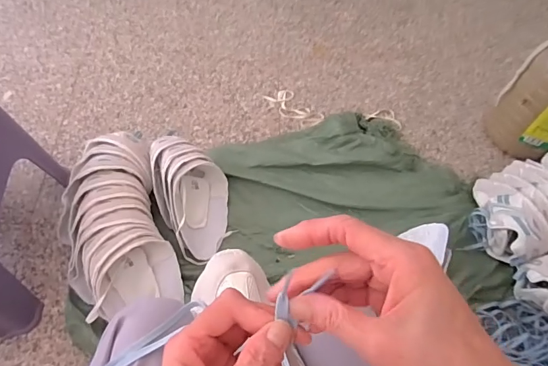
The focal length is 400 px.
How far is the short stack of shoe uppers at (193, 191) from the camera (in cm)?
95.4
